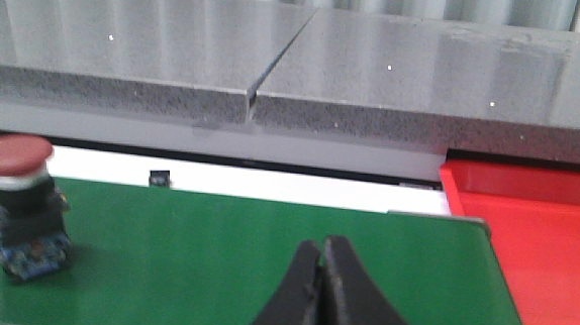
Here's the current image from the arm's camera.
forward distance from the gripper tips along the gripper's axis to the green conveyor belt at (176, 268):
161 millimetres
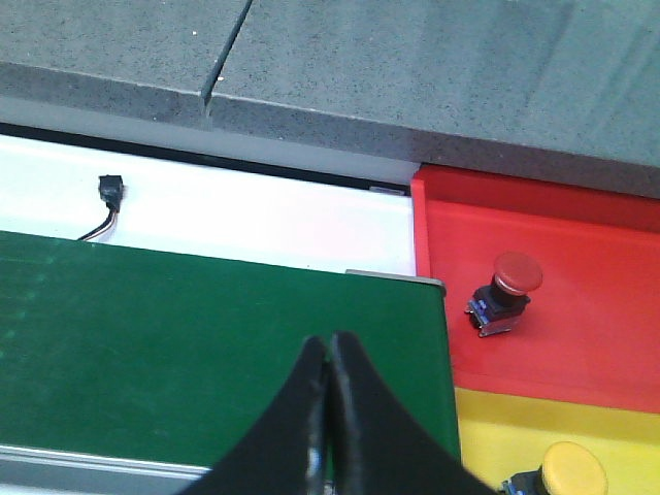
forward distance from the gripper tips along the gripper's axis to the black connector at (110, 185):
379 millimetres
